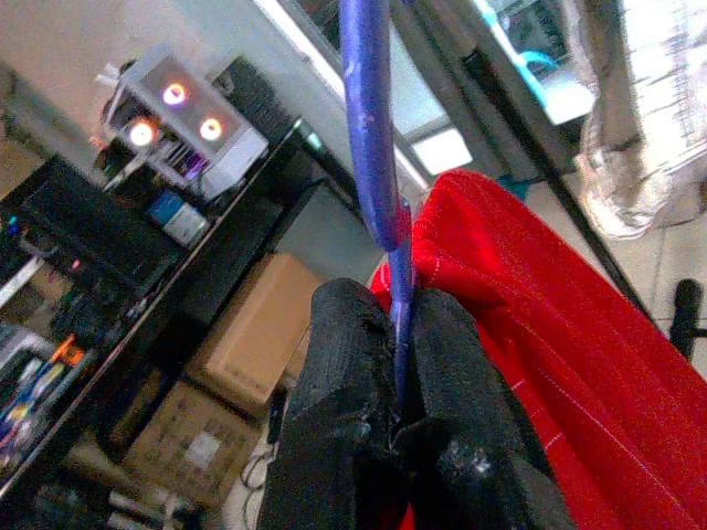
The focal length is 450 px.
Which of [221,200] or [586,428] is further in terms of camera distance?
[221,200]

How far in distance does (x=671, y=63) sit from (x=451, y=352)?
0.370 meters

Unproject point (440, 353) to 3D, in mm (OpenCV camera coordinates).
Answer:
(13, 14, 70)

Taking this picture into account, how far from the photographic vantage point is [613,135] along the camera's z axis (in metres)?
0.507

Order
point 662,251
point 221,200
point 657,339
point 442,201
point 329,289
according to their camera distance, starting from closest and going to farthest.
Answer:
point 329,289 → point 442,201 → point 657,339 → point 662,251 → point 221,200

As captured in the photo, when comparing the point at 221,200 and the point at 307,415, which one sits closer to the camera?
the point at 307,415

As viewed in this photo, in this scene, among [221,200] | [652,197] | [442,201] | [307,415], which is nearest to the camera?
[307,415]

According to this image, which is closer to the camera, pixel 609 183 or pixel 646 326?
pixel 646 326

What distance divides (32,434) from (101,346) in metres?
0.249

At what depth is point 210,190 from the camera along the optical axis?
1375 mm

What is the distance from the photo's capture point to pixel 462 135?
1305 millimetres

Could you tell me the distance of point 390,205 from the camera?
0.219 ft

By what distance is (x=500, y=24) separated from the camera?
47.38 inches

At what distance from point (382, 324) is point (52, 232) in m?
1.208

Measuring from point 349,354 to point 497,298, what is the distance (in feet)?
0.183

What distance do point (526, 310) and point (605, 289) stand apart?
89 mm

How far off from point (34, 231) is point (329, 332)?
1216mm

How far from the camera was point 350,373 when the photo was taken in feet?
0.209

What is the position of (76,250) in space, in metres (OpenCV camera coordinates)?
(-0.670, -0.028, 1.077)

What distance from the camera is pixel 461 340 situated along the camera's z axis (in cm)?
7.2

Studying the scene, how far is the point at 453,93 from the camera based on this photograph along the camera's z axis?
121.6cm

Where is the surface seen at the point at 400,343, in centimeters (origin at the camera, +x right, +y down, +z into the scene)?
(0.8, 1.4, 7.8)

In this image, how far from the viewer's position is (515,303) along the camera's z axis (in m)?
0.112
